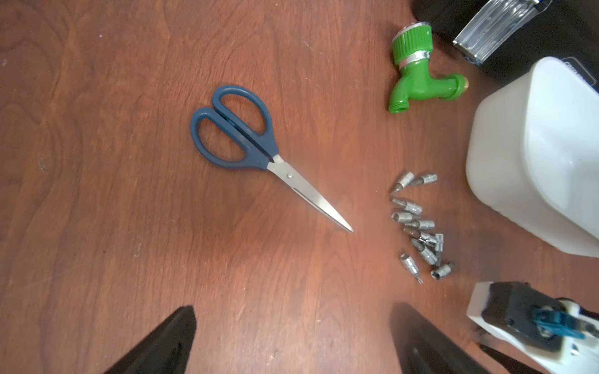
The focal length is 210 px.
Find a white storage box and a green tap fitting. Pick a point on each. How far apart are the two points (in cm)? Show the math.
White storage box: pixel (533, 151), depth: about 19.6 cm
Green tap fitting: pixel (416, 86), depth: about 22.3 cm
Offset across the image: about 11.6 cm
Depth offset = 22.3 - 19.6 = 2.7 cm
Total distance = sqrt(offset across the image^2 + depth offset^2) = sqrt(11.6^2 + 2.7^2) = 11.9 cm
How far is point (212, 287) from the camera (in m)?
0.163
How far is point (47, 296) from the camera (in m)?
0.135
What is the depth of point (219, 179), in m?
0.174
